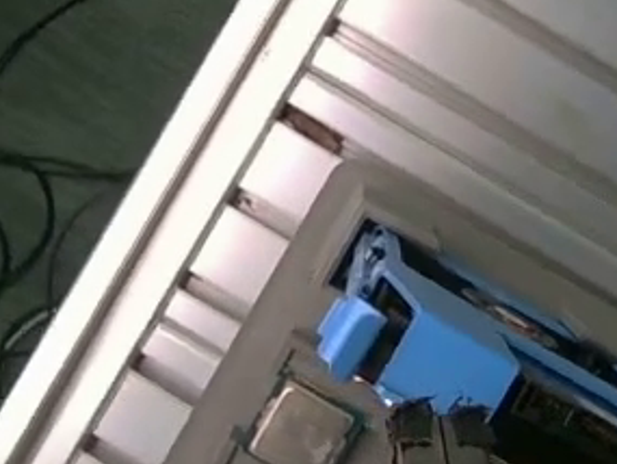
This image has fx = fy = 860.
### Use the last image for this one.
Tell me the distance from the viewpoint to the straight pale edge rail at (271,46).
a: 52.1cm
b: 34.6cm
b

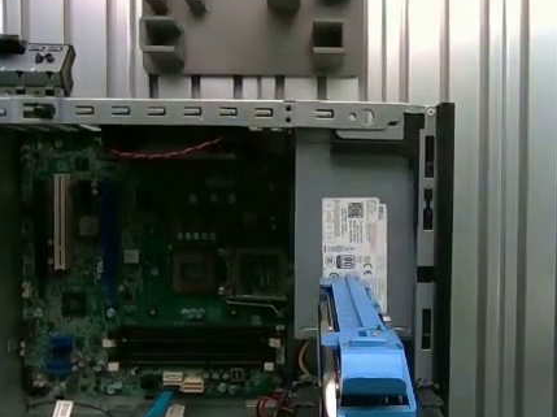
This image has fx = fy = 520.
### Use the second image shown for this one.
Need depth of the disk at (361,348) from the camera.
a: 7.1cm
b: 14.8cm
b

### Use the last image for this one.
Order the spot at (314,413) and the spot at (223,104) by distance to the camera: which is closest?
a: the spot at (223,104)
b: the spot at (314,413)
b

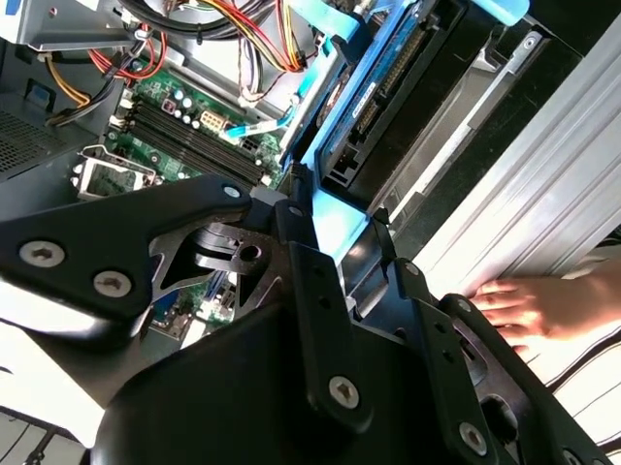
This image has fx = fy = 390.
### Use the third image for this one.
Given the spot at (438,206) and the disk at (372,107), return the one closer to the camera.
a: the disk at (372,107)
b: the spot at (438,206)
a

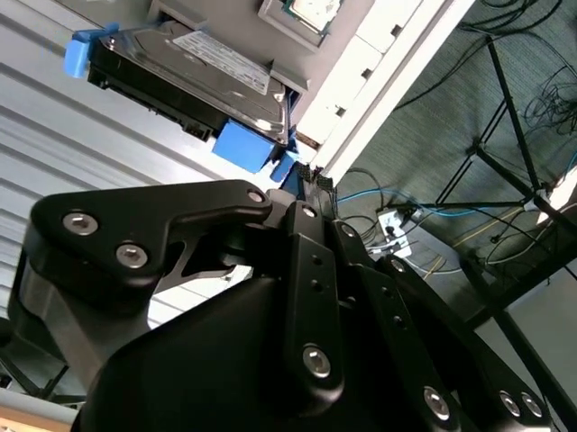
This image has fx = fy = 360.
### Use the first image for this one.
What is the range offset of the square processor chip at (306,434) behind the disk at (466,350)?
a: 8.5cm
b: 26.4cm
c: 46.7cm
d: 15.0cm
d

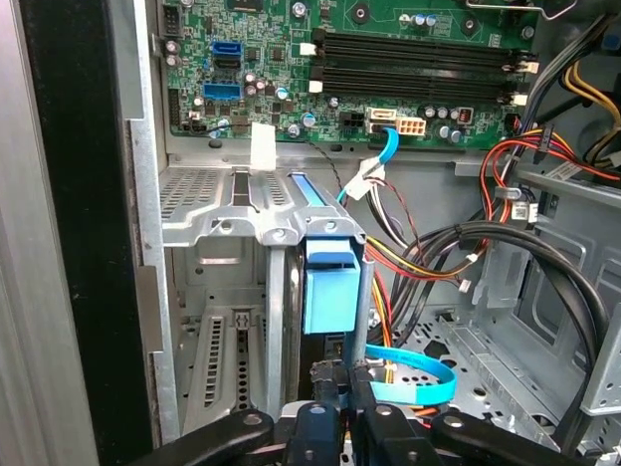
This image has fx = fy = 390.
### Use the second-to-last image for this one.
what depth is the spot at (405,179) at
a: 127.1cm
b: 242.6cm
a

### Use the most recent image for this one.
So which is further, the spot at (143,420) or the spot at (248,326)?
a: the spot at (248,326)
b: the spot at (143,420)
a

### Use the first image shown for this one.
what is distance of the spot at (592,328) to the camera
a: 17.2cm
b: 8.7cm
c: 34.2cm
c

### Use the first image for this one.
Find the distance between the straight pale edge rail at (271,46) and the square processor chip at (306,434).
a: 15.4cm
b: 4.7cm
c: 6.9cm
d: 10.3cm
a

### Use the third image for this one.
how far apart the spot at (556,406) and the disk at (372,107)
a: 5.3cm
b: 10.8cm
b

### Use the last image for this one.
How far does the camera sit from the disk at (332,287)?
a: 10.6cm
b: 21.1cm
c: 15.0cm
c

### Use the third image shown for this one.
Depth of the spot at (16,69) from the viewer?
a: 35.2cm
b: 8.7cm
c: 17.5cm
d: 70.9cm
a

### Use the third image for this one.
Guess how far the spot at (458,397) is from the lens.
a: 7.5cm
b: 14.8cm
a

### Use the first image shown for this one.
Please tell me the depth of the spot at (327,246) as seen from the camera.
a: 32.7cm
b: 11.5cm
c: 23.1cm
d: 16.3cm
a

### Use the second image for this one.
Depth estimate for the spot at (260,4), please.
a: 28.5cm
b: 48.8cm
b

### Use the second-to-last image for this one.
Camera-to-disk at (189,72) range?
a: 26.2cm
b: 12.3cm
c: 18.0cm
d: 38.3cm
c

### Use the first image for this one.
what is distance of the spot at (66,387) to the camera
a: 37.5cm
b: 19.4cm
a

